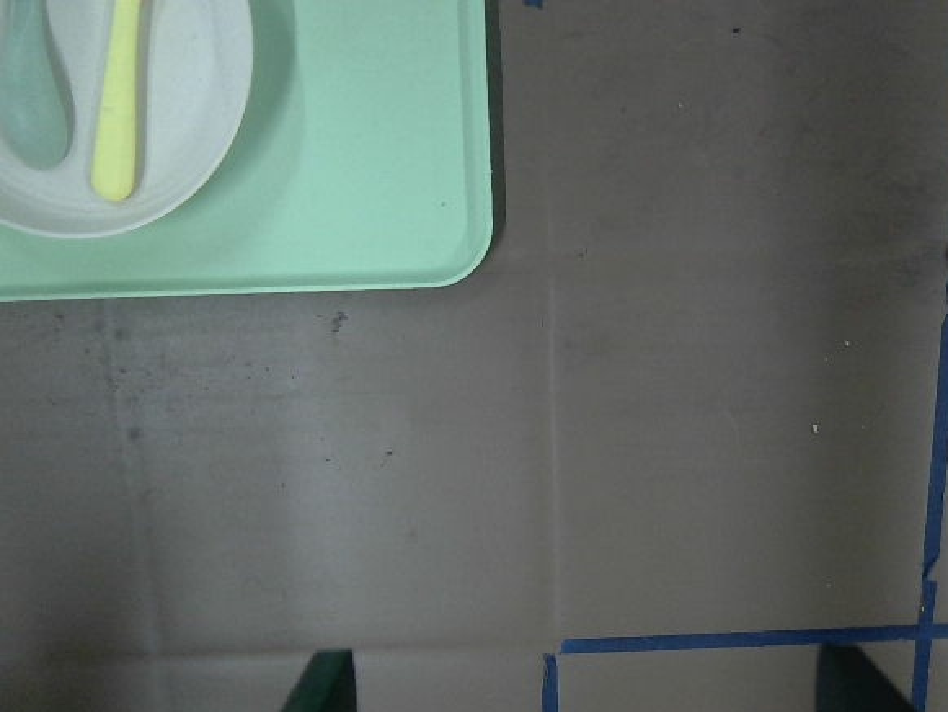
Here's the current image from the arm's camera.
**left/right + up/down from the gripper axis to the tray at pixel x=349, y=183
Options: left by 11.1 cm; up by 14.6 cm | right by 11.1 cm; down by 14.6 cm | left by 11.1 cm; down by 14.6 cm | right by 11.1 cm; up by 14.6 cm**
left by 11.1 cm; up by 14.6 cm

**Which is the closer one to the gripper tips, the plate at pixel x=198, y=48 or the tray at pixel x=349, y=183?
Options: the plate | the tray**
the tray

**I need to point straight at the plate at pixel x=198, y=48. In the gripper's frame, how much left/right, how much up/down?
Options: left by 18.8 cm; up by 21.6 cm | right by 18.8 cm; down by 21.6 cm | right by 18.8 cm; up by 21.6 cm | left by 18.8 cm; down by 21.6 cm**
left by 18.8 cm; up by 21.6 cm

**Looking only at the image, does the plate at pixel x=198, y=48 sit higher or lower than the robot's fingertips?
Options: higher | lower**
higher

